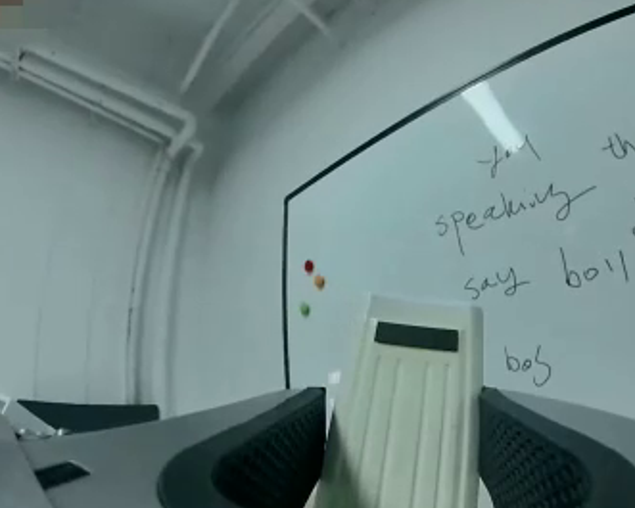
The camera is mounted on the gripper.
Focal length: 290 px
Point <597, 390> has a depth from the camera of 0.225 m.
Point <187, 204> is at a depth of 2.209 m.
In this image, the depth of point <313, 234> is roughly 0.742 m.
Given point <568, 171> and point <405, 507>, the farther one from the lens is point <568, 171>.
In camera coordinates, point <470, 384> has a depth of 0.085 m.
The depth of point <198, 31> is 2.050 m.
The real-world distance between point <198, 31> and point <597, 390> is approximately 2.979 m.
